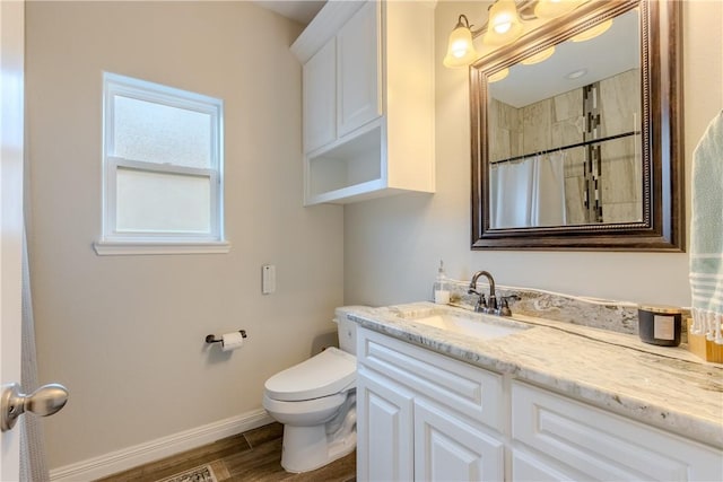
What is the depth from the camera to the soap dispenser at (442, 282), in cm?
168.8
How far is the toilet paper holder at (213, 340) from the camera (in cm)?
197.2
